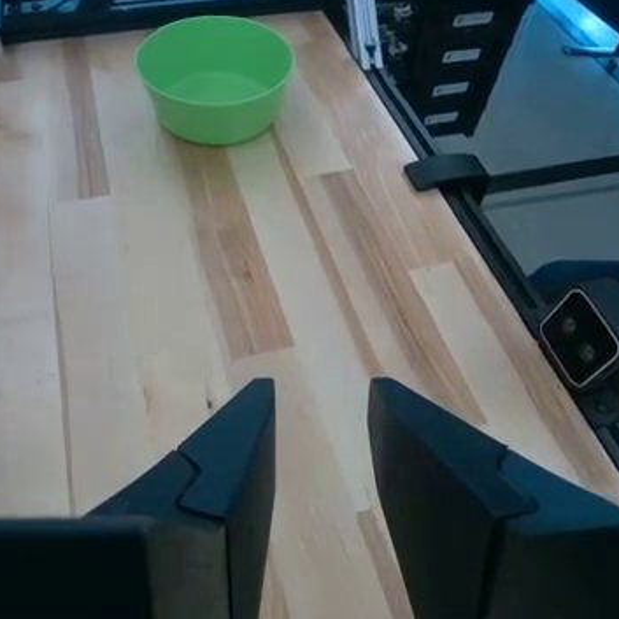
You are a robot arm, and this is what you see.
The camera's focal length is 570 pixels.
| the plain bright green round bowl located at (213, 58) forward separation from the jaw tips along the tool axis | 42 cm |
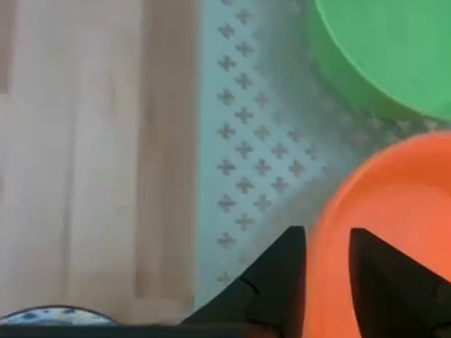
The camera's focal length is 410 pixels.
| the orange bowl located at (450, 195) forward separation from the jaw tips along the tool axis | 6 cm |
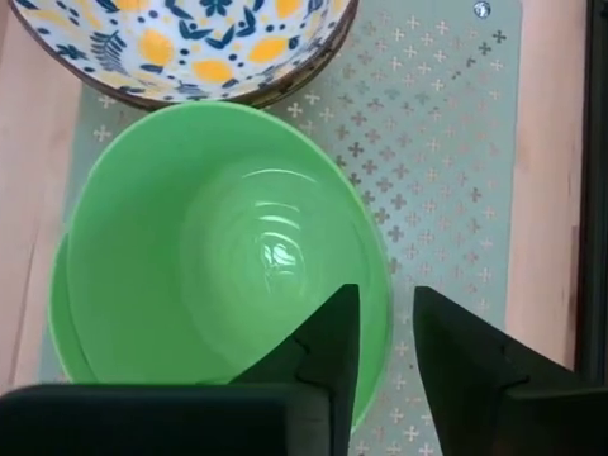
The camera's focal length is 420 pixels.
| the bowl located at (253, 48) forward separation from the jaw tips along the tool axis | 10 cm |
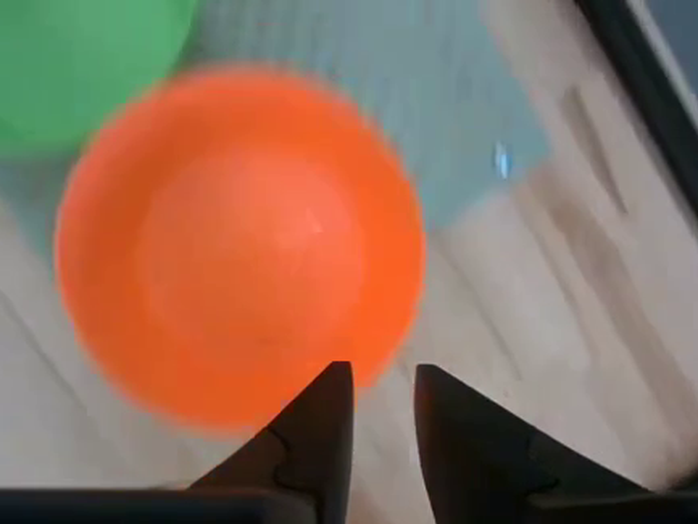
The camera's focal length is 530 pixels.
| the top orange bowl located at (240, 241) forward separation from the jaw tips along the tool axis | 9 cm |
